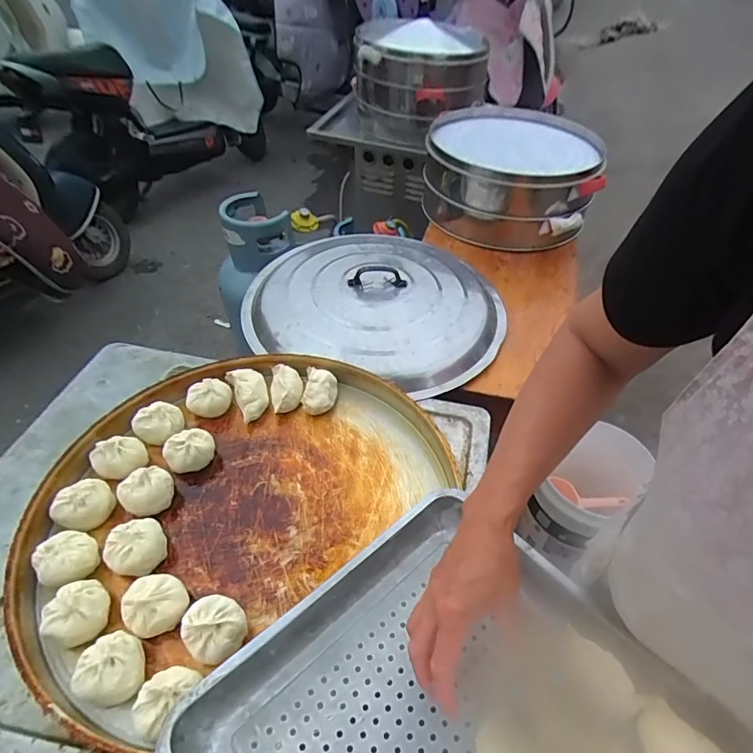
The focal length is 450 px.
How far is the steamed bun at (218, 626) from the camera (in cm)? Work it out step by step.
Endpoints: (214, 594), (213, 667)
True size ≈ 8.3 cm
Apparent size = sqrt((214 - 213)^2 + (667 - 594)^2) = 73 px
Distance = focal length * true size / apparent size = 450 * 8.3 / 73 = 51.2 cm
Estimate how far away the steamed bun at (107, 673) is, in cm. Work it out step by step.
Endpoints: (108, 633), (108, 708)
True size ≈ 8.0 cm
Apparent size = 708 - 633 = 75 px
Distance = focal length * true size / apparent size = 450 * 8.0 / 75 = 48.0 cm
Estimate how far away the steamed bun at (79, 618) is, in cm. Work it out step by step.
Endpoints: (40, 613), (109, 613)
True size ≈ 7.8 cm
Apparent size = 109 - 40 = 69 px
Distance = focal length * true size / apparent size = 450 * 7.8 / 69 = 50.9 cm
